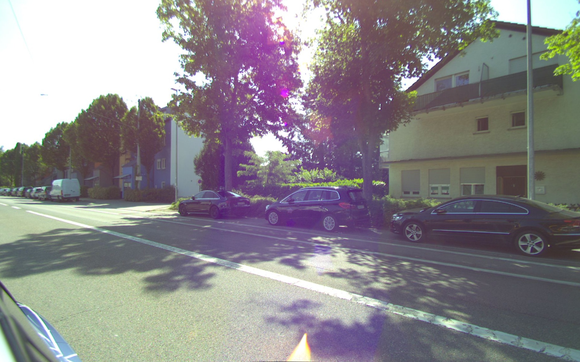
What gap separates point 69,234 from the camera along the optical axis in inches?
361

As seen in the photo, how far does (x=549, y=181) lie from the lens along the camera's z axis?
14336 millimetres

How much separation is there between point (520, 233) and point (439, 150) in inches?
461

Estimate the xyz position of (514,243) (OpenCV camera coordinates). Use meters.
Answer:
(5.54, 1.50, 7.30)

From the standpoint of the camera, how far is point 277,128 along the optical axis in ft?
66.3

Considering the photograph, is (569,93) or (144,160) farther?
(144,160)

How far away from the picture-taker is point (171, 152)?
114 feet

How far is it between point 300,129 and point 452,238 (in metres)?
29.6

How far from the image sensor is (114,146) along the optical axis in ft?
136

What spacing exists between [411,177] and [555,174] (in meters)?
7.05

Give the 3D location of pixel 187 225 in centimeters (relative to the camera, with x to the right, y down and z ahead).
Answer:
(-406, 182, 1244)

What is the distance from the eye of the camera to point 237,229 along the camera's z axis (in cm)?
1122

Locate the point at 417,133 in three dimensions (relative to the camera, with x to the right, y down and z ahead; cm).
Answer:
(846, -289, 1926)

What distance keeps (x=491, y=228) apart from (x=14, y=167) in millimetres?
94165

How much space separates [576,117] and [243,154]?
20664 millimetres

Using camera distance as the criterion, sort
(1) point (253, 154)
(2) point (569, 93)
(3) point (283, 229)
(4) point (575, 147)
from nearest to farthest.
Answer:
(3) point (283, 229) → (4) point (575, 147) → (2) point (569, 93) → (1) point (253, 154)

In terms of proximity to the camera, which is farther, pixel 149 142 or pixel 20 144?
pixel 20 144

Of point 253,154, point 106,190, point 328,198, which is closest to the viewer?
point 328,198

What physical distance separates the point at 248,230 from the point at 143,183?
30.2 metres

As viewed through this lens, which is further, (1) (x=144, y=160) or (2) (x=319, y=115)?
(1) (x=144, y=160)

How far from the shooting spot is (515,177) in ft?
50.4

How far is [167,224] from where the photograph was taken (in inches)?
490

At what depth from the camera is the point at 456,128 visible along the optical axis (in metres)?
17.5
